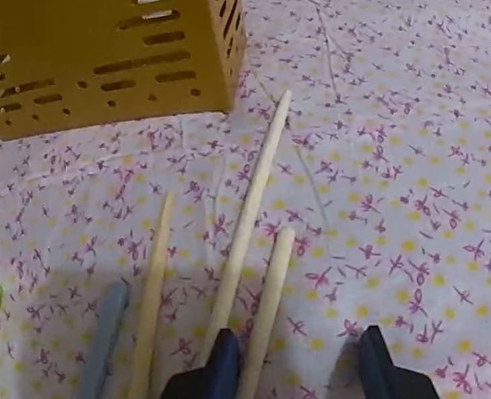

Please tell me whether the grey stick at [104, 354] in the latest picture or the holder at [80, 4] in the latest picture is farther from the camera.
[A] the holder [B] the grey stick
A
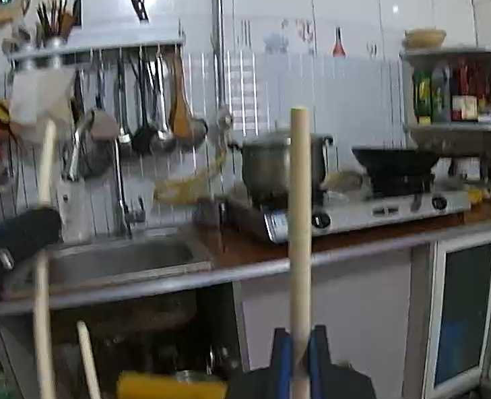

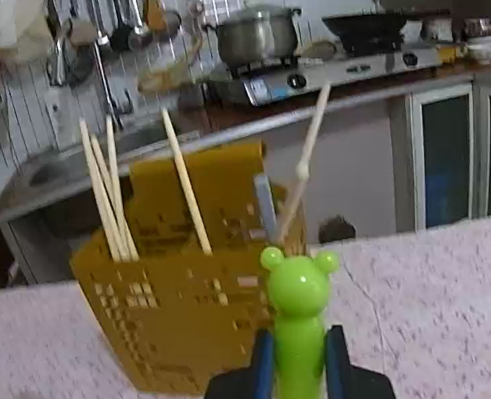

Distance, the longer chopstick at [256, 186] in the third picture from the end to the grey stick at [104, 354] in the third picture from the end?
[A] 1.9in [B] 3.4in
B
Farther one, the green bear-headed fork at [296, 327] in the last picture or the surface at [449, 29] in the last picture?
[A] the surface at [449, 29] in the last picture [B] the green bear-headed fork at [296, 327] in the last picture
A
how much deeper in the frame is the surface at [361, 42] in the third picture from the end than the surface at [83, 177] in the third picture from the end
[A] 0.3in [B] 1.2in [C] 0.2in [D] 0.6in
B
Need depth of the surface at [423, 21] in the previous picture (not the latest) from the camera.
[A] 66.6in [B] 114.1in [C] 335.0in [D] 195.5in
A
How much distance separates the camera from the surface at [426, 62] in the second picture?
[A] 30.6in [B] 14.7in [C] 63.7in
C
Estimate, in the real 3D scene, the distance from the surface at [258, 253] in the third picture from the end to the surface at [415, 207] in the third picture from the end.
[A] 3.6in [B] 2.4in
B
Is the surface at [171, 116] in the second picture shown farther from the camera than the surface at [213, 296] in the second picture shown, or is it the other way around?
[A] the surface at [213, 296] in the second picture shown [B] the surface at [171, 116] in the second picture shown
B
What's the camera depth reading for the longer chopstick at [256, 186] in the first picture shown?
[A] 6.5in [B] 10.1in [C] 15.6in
A
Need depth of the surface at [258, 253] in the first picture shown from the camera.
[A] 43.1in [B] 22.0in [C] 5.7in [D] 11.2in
C
